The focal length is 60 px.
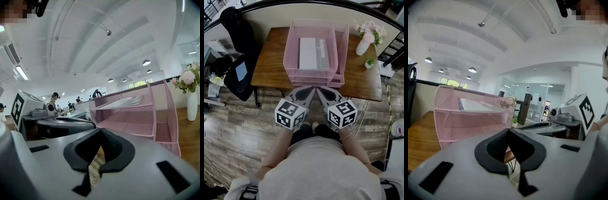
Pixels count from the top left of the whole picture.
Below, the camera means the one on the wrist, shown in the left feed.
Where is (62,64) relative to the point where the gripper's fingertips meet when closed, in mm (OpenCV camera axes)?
(-2361, -2316, 2952)

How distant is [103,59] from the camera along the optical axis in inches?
145.71

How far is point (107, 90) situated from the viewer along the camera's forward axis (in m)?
6.090

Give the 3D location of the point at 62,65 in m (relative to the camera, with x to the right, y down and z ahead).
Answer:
(-2.425, -2.246, 3.160)

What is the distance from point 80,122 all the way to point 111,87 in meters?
6.514

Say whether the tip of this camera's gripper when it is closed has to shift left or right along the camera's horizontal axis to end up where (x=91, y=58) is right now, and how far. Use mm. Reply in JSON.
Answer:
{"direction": "left", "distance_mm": 570}

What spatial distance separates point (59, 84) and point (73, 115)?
3.616 meters

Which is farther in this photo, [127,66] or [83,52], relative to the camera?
[127,66]

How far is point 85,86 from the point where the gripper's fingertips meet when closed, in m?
5.159

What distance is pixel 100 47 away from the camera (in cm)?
265.3

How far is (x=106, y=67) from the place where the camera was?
4646 mm

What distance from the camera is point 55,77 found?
3.595 meters

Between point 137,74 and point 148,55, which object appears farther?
point 137,74

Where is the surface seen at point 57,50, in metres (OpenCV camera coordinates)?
(-1.958, -2.210, 1.845)

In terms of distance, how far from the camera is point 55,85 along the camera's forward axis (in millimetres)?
3681

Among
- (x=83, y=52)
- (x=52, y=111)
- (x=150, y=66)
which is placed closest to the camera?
(x=52, y=111)

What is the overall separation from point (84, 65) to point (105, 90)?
3.117 meters

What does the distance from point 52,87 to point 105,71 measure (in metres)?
4.615

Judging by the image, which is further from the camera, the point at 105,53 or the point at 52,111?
the point at 105,53

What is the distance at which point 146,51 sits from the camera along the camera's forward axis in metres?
2.688

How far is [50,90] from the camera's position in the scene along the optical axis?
3.529 metres

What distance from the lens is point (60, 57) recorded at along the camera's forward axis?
7.966ft

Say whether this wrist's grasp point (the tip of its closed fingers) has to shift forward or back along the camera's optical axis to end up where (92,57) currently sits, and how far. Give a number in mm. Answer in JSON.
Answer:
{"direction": "forward", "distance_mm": 3267}

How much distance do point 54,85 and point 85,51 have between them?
3.094 meters

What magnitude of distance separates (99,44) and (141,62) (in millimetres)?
4149

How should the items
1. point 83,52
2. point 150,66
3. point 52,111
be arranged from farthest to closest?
point 150,66 → point 83,52 → point 52,111

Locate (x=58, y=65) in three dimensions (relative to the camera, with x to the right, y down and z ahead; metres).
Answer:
(-2.607, -2.165, 2.910)
